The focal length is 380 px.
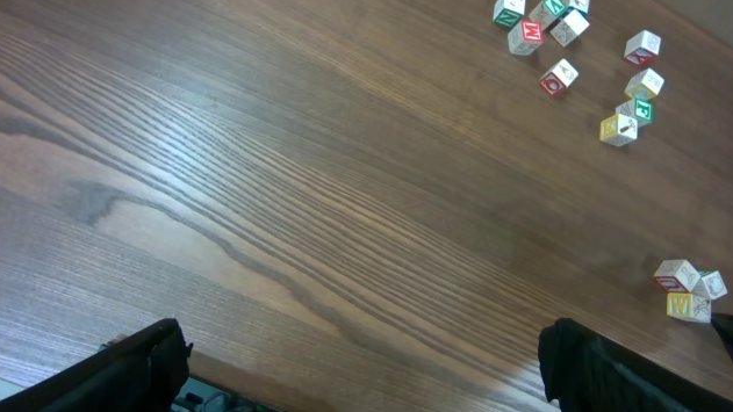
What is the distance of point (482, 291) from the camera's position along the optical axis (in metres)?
0.432

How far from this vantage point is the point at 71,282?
0.354 metres

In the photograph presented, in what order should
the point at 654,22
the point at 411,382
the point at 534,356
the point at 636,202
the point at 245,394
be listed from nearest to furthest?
the point at 245,394 → the point at 411,382 → the point at 534,356 → the point at 636,202 → the point at 654,22

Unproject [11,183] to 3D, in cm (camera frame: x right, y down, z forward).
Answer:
(-34.0, -2.1, 36.0)

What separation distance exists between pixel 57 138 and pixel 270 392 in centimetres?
33.0

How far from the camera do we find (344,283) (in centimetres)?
40.3

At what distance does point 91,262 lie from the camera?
36.1 cm

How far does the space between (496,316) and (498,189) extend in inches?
5.91

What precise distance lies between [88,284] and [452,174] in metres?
0.395

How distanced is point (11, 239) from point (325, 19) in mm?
399

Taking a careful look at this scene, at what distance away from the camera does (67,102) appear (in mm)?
385

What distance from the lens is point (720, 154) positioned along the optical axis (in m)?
0.542

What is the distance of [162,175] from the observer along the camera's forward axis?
0.388m

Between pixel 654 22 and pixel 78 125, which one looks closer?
pixel 78 125

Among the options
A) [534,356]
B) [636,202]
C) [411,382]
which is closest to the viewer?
[411,382]

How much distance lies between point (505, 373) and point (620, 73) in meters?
0.449

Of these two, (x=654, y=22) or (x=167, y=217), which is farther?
(x=654, y=22)

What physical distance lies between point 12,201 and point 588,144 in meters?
0.655

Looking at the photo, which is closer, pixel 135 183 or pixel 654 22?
pixel 135 183

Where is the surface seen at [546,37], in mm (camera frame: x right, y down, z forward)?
(252, -236, 522)

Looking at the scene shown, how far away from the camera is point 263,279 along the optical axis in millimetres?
388

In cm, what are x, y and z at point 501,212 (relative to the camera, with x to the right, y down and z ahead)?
(16.3, 0.8, 45.5)

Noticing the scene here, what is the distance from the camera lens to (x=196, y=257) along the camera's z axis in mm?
380
